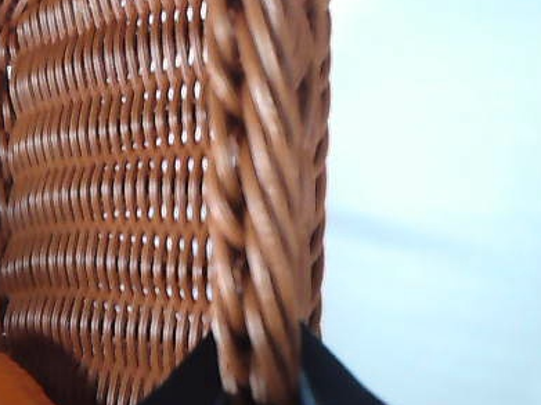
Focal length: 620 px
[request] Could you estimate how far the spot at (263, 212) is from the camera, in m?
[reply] 0.098
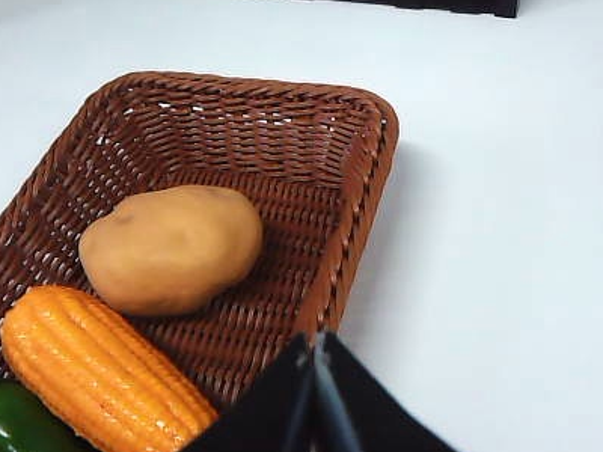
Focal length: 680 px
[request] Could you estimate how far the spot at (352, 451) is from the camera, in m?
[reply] 0.089
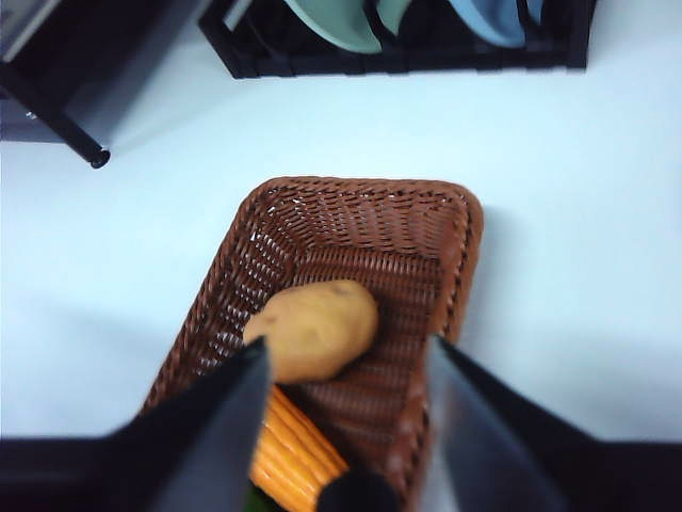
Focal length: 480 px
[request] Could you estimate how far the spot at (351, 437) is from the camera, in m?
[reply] 0.318
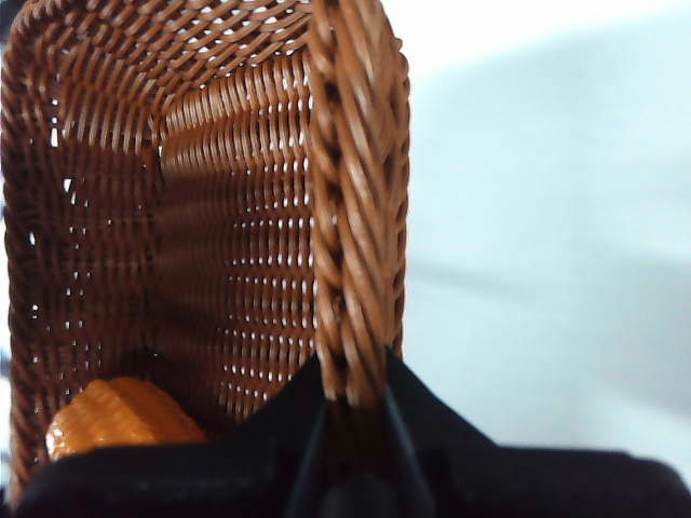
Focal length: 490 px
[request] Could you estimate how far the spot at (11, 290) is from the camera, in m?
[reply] 0.225
